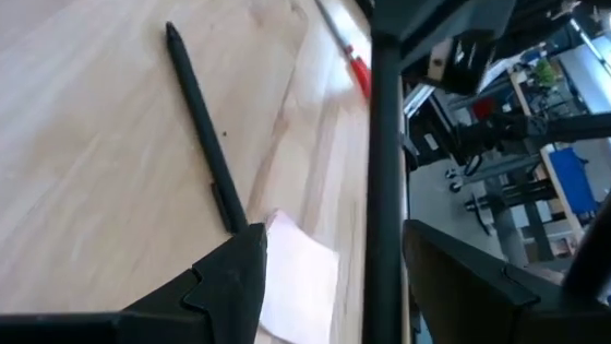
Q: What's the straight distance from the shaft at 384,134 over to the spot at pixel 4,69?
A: 6.0 in
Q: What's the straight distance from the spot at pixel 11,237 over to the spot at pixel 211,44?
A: 6.7 in
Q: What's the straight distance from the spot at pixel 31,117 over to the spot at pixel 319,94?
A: 10.0 in
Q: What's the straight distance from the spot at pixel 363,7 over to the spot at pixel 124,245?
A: 21.4 in
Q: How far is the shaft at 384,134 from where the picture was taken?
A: 3.9 in
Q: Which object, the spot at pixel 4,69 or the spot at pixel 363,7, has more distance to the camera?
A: the spot at pixel 363,7
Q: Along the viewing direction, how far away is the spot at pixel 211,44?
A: 9.7 in
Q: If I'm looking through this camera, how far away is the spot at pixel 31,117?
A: 5.5 in
